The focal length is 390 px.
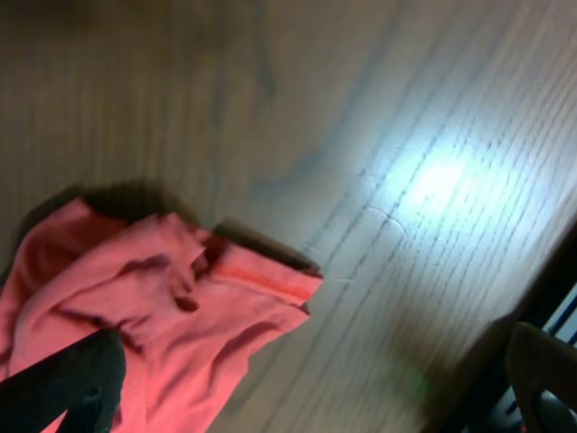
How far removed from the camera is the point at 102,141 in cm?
19.4

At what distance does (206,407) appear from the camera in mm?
278

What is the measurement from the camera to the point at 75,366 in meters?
0.080

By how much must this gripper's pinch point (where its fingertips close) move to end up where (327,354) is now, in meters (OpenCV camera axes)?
(0.021, 0.060, 0.173)

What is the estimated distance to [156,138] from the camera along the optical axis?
19.5 centimetres

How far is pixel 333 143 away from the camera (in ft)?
0.661

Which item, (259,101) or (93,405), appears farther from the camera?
(259,101)

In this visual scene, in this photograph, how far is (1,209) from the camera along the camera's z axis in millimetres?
206

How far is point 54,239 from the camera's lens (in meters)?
0.205

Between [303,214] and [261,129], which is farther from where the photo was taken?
[303,214]

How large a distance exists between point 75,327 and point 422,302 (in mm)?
202

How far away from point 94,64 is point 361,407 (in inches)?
11.11

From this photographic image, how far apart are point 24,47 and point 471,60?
20.5 centimetres

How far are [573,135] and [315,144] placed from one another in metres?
0.146

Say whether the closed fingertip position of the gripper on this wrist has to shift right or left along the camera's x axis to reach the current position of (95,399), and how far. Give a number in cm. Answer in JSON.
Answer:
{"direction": "left", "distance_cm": 4.8}

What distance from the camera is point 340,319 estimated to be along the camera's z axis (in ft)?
0.834

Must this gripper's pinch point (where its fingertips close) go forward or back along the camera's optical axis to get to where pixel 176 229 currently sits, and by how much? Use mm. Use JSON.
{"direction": "forward", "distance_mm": 103}

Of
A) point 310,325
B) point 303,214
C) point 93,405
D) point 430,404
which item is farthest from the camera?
point 430,404

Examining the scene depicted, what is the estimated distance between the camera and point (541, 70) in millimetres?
190

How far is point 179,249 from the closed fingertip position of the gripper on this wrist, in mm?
122

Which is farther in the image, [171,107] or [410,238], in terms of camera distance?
[410,238]

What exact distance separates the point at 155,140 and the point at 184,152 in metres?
0.015

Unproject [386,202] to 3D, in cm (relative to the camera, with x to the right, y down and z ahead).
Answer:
(5.6, -0.8, 21.9)

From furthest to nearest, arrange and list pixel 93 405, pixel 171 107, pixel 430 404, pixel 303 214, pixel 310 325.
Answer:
1. pixel 430 404
2. pixel 310 325
3. pixel 303 214
4. pixel 171 107
5. pixel 93 405

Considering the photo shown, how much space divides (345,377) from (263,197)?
152 millimetres

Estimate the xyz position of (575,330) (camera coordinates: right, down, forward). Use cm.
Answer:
(19.2, 7.6, 24.8)

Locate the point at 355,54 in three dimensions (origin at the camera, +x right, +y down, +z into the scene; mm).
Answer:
(32, -77, 183)
